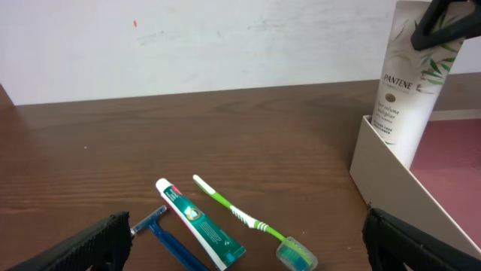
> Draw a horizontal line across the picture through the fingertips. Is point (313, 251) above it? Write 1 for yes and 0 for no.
0.
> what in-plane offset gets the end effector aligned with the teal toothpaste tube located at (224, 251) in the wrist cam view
Go 1.7 cm left and 14.4 cm down.
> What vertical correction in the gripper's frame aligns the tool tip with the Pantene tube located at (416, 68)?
The up/down move of the end effector in its own frame that lines it up with the Pantene tube located at (416, 68) is 3.2 cm up.
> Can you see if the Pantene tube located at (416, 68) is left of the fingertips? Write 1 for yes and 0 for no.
0
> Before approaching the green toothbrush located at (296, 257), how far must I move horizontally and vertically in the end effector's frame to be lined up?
The in-plane displacement from the gripper axis to the green toothbrush located at (296, 257) amounts to 5.4 cm right and 13.7 cm down.
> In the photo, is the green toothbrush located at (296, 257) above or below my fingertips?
The green toothbrush located at (296, 257) appears below the fingertips in the photo.
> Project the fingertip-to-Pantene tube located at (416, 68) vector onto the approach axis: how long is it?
It's 14.6 cm.
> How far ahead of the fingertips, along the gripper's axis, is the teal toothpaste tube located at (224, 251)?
10.2 cm more.
